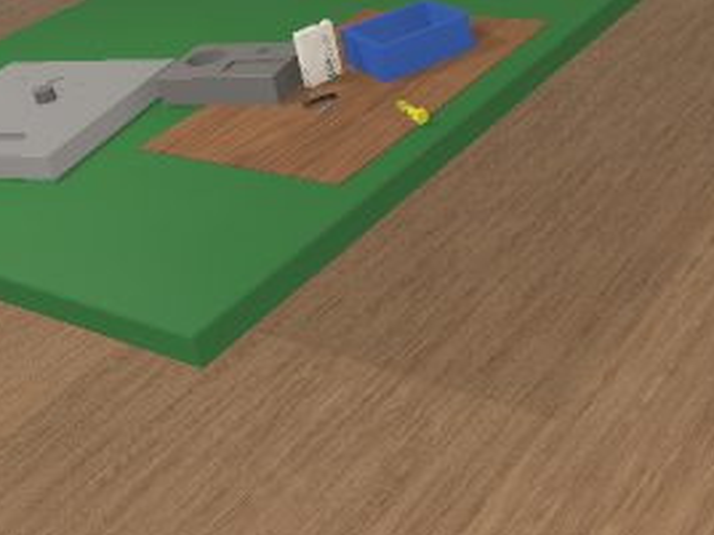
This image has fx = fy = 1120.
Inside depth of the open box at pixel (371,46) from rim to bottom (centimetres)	2.9 centimetres
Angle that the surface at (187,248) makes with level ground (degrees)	0 degrees
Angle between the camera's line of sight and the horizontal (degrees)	31 degrees
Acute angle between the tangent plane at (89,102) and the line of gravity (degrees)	89 degrees
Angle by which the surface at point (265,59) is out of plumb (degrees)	89 degrees
